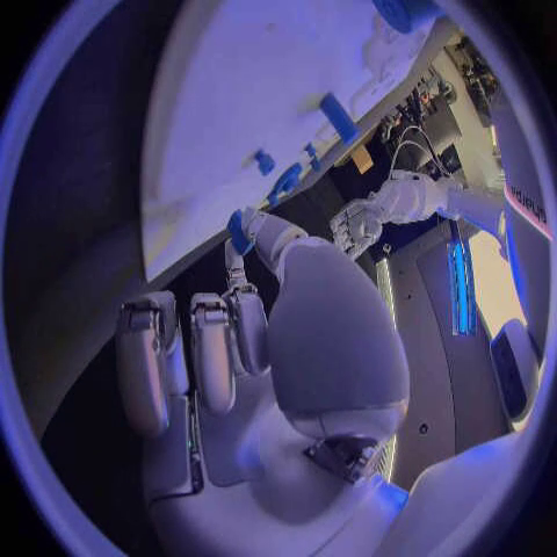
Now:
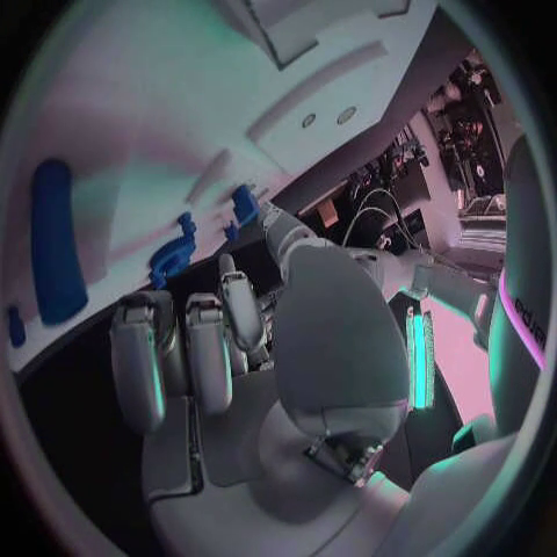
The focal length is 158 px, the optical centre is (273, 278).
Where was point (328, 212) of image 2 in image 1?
[363, 158]
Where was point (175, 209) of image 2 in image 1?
[310, 139]
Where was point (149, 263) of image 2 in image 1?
[274, 184]
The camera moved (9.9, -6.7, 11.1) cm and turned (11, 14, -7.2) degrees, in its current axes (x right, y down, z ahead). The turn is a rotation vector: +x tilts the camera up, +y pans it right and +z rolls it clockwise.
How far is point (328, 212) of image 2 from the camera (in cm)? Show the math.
Match in image 1: (363, 158)
Lens distortion: too large to triangulate
Depth ≈ 179.7 cm
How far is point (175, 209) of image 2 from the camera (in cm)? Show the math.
Match in image 1: (310, 139)
Lens distortion: too large to triangulate
Depth ≈ 11.2 cm
